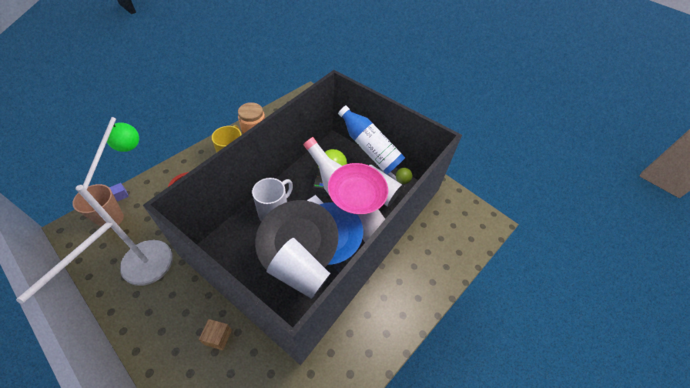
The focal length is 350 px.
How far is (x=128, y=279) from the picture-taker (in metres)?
0.818

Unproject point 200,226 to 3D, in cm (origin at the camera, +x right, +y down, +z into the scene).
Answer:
(-35.2, 8.0, 86.5)

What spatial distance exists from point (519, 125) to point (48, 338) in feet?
8.221

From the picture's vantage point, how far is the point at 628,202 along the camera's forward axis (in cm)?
199.4

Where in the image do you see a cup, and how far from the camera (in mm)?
[102,198], 904 mm

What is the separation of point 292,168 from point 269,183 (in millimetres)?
155

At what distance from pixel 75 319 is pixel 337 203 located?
54.6 centimetres

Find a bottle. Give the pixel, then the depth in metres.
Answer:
(371, 141), 0.898 metres

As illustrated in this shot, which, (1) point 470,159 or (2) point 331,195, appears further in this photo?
(1) point 470,159

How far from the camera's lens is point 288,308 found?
0.807 meters

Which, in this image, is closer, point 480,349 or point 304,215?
point 304,215

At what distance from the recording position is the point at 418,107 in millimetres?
2402

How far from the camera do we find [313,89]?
0.948 m

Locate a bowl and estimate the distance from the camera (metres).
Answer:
(358, 188), 0.828 metres

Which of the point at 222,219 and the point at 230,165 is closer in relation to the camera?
the point at 230,165

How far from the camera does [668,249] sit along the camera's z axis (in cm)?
182.5

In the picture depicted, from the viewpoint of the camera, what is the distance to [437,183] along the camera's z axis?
94.4 centimetres

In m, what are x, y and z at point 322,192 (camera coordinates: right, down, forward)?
(-0.063, -0.003, 0.980)

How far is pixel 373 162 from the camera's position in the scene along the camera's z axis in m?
1.085

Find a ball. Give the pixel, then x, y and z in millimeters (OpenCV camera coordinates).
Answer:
(123, 137), at (-423, -108, 677)

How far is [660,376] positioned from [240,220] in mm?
1790
